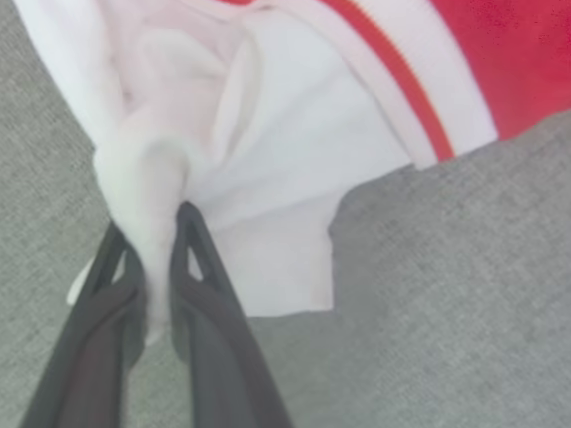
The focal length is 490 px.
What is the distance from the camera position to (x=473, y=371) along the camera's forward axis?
0.151 meters

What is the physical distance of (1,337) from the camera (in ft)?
0.444

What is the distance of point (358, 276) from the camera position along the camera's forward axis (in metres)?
0.141

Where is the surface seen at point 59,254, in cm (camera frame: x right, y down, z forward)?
(-6.5, 1.2, 13.3)

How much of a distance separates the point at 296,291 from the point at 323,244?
0.047 feet

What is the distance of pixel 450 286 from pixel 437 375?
26 mm

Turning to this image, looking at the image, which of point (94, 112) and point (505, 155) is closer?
point (94, 112)

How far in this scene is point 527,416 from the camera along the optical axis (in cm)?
15.7

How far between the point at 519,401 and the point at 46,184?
148mm

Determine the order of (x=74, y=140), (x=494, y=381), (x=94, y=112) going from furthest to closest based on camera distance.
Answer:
(x=494, y=381)
(x=74, y=140)
(x=94, y=112)

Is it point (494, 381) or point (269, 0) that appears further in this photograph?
point (494, 381)

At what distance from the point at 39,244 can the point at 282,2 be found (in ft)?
0.306

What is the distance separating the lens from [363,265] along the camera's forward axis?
141 mm

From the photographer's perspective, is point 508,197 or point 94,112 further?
point 508,197

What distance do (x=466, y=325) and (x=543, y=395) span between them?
1.27 inches

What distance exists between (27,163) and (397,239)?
105 mm

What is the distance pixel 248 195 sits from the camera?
0.117 m

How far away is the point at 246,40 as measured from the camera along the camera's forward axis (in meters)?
0.108

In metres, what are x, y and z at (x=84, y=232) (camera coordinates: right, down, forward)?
(-0.057, 0.005, 0.132)

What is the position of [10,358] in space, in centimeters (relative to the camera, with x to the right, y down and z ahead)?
(-8.2, 4.4, 13.6)

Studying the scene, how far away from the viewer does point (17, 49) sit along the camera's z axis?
124 millimetres

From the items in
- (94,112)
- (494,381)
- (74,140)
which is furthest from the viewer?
(494,381)

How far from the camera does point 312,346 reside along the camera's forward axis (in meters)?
0.144
